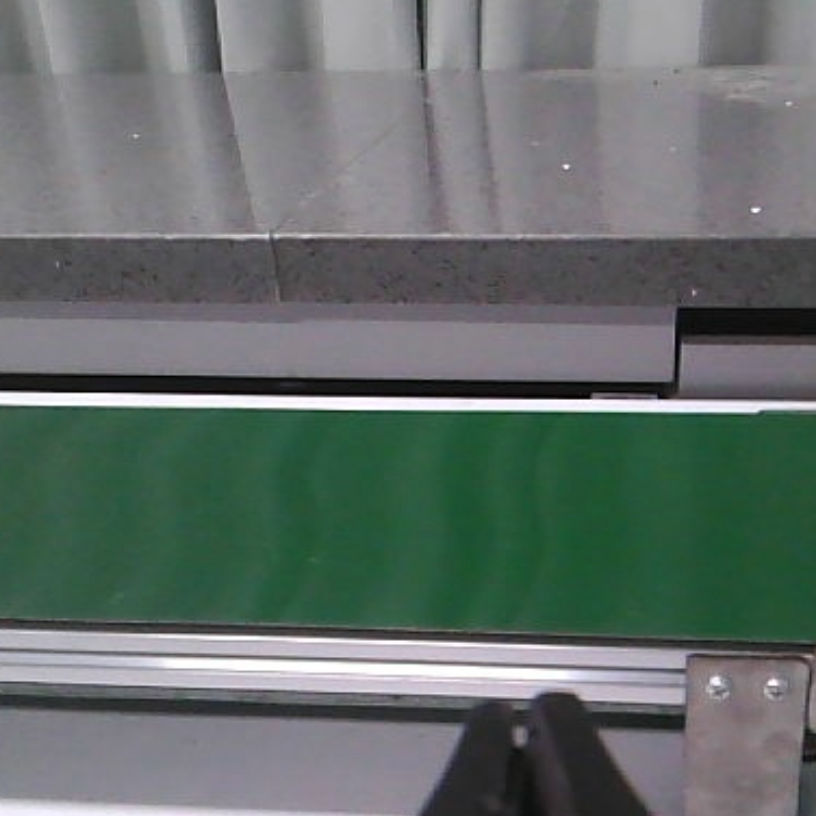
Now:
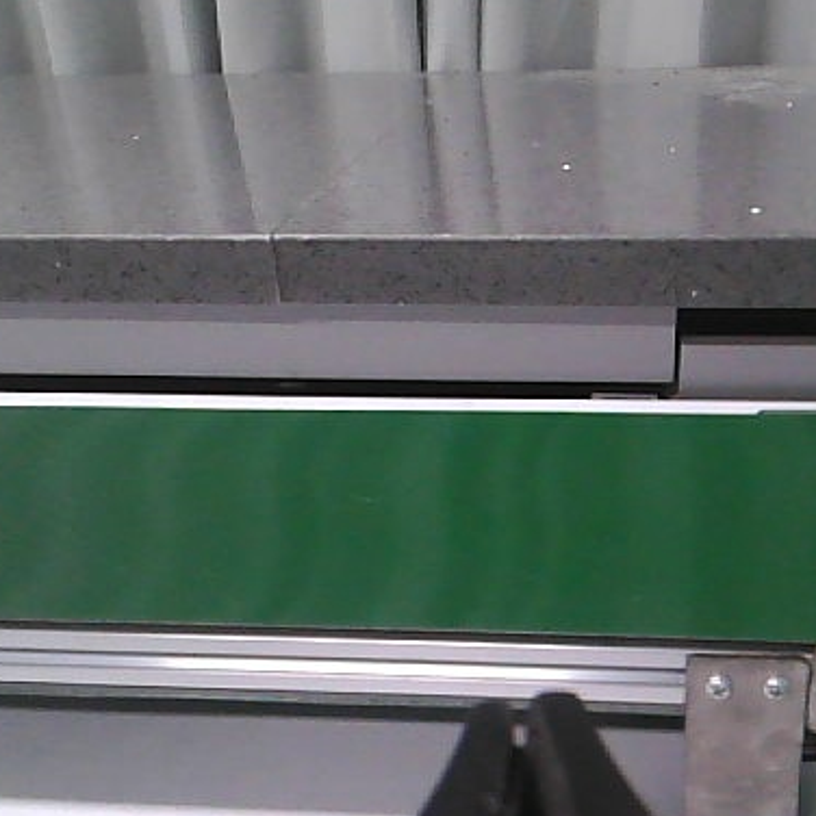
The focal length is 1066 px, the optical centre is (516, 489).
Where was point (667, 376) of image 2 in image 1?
[667, 375]
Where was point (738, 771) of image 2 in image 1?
[738, 772]
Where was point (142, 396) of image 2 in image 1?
[141, 395]
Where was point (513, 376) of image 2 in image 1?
[512, 375]
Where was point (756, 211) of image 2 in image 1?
[756, 210]
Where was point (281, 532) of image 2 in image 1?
[279, 532]
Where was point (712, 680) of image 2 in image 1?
[712, 681]
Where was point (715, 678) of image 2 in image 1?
[714, 678]
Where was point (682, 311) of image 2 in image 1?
[682, 310]
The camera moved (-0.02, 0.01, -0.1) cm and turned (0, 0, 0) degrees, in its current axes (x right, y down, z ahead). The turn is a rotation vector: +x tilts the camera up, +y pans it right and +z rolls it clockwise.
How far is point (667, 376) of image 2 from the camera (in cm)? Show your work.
Same point in image 1: (667, 375)
Lens distortion: small
Without the rotation = (667, 375) rotated by (0, 0, 0) degrees = (667, 375)
Shift in y = 375 − 376 = -1 px, too small to triangulate
Depth by eye ≈ 61.4 cm
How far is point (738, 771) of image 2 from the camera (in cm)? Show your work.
Same point in image 1: (738, 772)
Lens distortion: small
Without the rotation = (738, 772) rotated by (0, 0, 0) degrees = (738, 772)
Shift in y = 772 − 771 = 1 px, too small to triangulate
Depth by eye ≈ 32.0 cm
